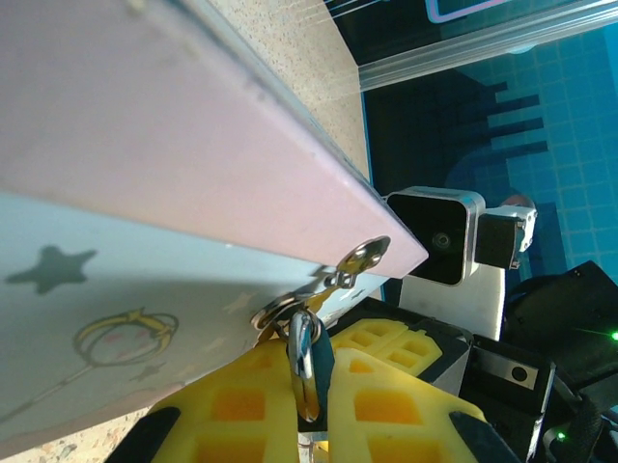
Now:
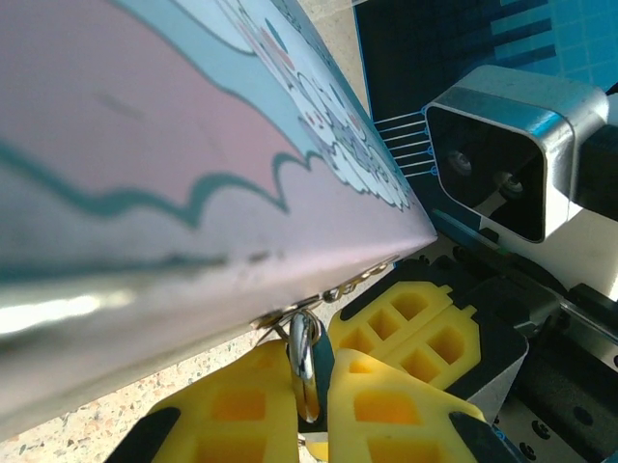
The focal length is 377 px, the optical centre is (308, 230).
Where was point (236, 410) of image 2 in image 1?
on the gripper
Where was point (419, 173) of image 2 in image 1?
hidden
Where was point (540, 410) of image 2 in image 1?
out of view
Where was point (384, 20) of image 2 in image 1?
[390, 106]
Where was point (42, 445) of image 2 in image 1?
out of view
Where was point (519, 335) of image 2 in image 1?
moved
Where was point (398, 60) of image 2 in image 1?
[400, 142]
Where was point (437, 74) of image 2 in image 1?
[437, 158]
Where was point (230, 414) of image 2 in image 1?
on the gripper
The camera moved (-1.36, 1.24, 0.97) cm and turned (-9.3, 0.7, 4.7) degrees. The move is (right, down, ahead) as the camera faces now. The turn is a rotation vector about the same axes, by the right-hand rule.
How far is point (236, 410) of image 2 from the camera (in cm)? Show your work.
In image 1: it moves with the camera, so can't triangulate
Depth by eye ≈ 6.8 cm
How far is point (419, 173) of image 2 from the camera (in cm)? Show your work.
In image 1: hidden, so can't triangulate
Depth by eye ≈ 69.0 cm
